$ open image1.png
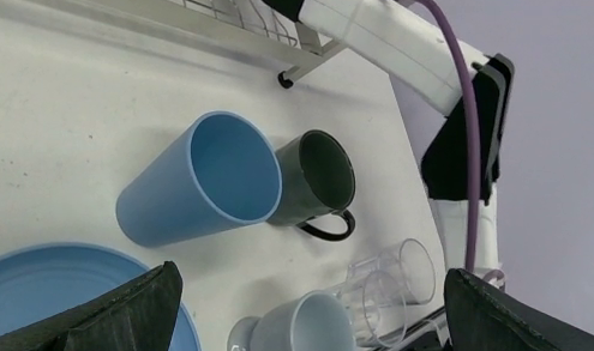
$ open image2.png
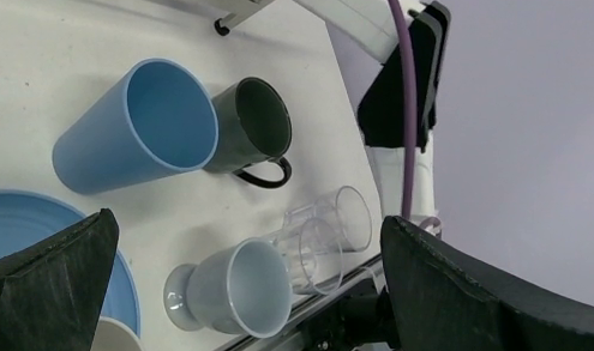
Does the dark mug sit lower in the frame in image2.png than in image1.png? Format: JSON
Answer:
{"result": "no"}
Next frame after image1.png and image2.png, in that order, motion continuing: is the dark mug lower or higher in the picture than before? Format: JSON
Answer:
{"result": "higher"}
